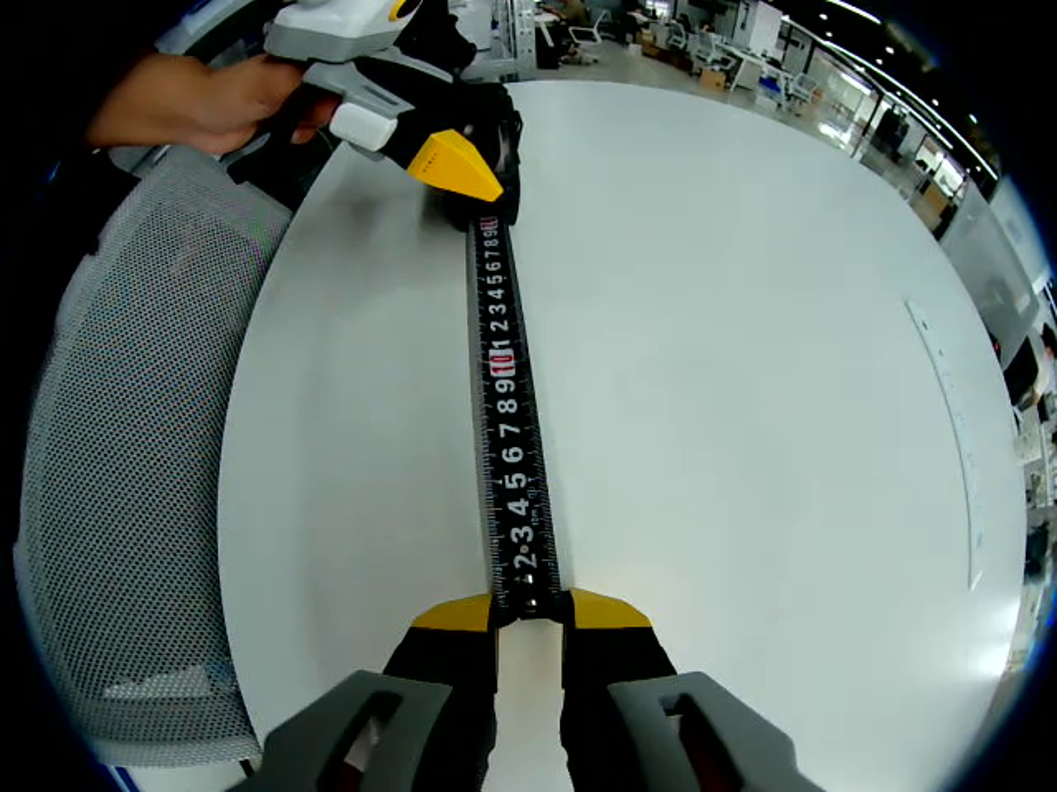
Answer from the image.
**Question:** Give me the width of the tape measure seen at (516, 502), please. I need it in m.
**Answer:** ~0.02 meters.

